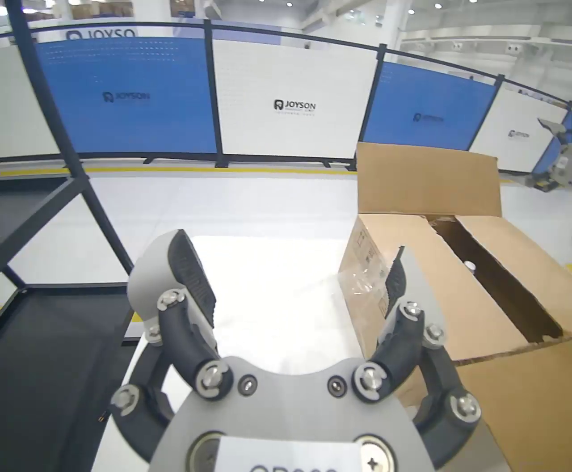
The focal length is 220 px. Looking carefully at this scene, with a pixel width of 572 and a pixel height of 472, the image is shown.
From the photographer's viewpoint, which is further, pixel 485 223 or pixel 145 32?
pixel 145 32

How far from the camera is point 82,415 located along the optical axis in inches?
15.11

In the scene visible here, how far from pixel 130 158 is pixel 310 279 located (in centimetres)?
244.6

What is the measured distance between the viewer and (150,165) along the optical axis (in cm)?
207.3

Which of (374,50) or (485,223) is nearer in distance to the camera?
(485,223)

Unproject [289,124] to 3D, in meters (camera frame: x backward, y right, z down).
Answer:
(-2.100, -0.018, -1.108)

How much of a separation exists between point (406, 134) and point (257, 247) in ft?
8.291

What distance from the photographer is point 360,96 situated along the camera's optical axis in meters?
2.009

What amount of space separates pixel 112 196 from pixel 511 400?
219.8 centimetres

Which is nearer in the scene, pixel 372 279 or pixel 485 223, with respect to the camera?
pixel 372 279

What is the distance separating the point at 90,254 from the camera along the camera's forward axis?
3.776ft

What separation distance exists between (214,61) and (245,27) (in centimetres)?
35.9

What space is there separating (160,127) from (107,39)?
0.694 meters

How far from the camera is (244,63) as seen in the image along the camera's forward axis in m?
1.725

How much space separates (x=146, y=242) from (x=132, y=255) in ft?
0.408

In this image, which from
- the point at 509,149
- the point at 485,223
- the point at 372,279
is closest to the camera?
the point at 372,279

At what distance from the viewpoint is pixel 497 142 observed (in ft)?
8.060

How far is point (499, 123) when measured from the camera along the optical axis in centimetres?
229.7

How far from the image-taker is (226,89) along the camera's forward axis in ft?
5.974

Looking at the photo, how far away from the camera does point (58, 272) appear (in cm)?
103.7

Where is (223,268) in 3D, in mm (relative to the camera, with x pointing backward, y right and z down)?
(-440, -141, 67)

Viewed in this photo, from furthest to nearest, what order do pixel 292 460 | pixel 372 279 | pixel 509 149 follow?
pixel 509 149 → pixel 372 279 → pixel 292 460

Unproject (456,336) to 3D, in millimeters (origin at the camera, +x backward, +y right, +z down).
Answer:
(-196, 157, 96)
